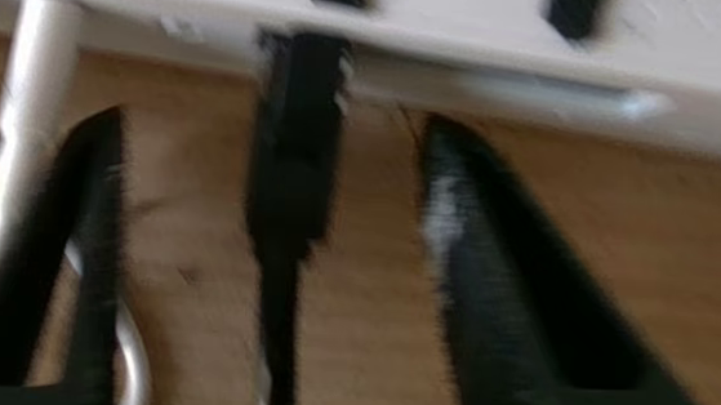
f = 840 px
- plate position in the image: Plate not found.
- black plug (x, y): (296, 123)
